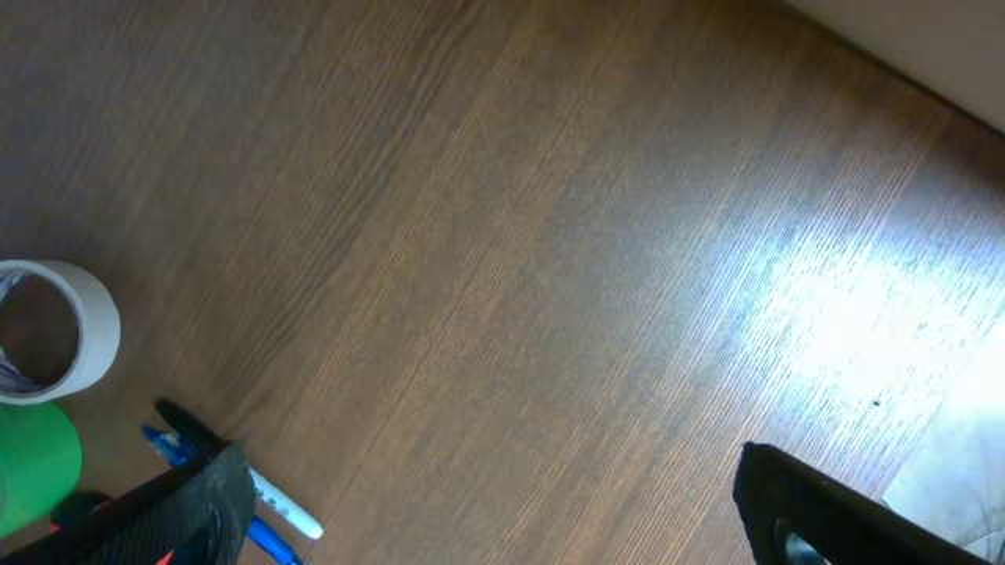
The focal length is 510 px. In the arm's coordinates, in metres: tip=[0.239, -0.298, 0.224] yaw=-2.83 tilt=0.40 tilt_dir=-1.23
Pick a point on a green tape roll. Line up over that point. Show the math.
Green tape roll: at (40, 441)
Going straight down, the gripper lands at: (504, 325)
Offset right in the picture ≈ -0.289 m
Offset up in the picture ≈ -0.072 m
Picture right, in the arm's axes = (cos(yaw), sin(yaw)) = (cos(-2.83), sin(-2.83)) = (-0.952, -0.307)
Picture up, in the arm's axes = (-sin(yaw), cos(yaw)) = (0.307, -0.952)
Move = offset right × picture right + offset up × picture up = -0.289 × (-0.952, -0.307) + (-0.072) × (0.307, -0.952) = (0.253, 0.157) m
Goal = tip + move = (0.239, -0.298) + (0.253, 0.157) = (0.492, -0.141) m
Length of the move = √(0.253² + 0.157²) = 0.298 m
Already lined up (within 0.02 m)? 0.298 ≥ 0.02, so no
